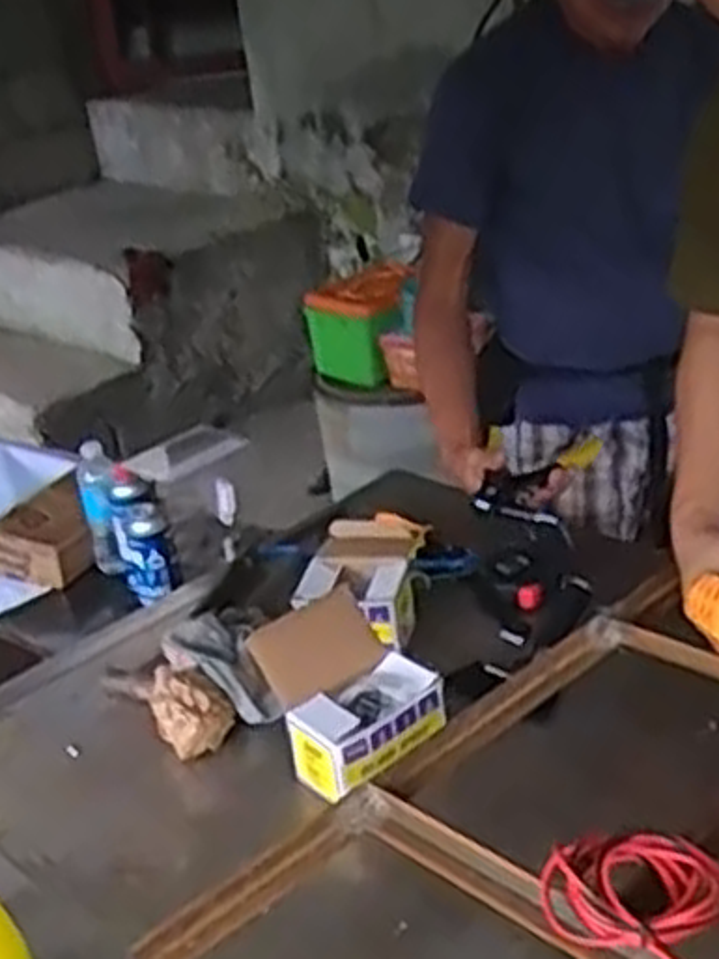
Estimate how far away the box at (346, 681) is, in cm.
120.1
